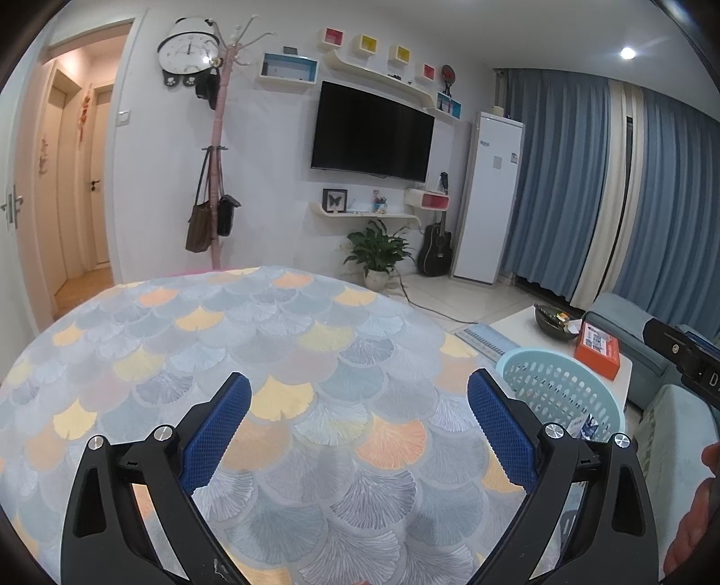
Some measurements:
- the spot at pixel 338,495 vs the spot at pixel 185,170 closest: spot at pixel 338,495
- nearer of the spot at pixel 244,190 and the spot at pixel 471,327: spot at pixel 471,327
- distance camera to the spot at pixel 181,360 (meters): 0.22
- depth to the spot at pixel 544,192 (meters): 2.17
- distance from camera to the spot at pixel 459,297 (meters): 2.30
